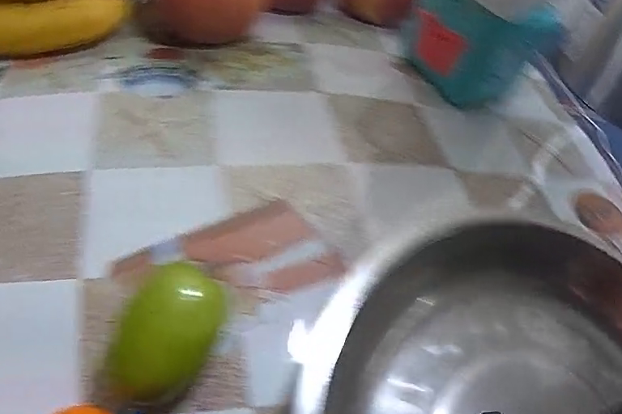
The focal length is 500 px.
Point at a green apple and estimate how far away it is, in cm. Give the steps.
Location: (168, 326)
Endpoints: (121, 314), (209, 353)
Apparent size = sqrt((209 - 121)**2 + (353 - 314)**2) = 96 px
Real size ~ 3.3 cm
Depth = focal length * real size / apparent size = 500 * 3.3 / 96 = 17.2 cm
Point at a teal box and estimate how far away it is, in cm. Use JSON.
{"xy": [469, 52], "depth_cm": 28.6}
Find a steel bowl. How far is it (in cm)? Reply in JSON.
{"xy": [519, 318], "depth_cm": 23.4}
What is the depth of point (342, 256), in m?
0.231
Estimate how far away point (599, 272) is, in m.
0.233
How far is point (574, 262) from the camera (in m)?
0.234
